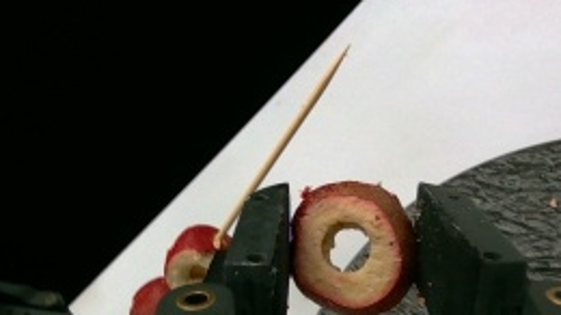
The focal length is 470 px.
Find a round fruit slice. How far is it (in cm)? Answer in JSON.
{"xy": [348, 206], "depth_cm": 8.6}
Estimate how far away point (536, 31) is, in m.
0.314
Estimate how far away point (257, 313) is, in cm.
7.2
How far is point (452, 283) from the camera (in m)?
0.080
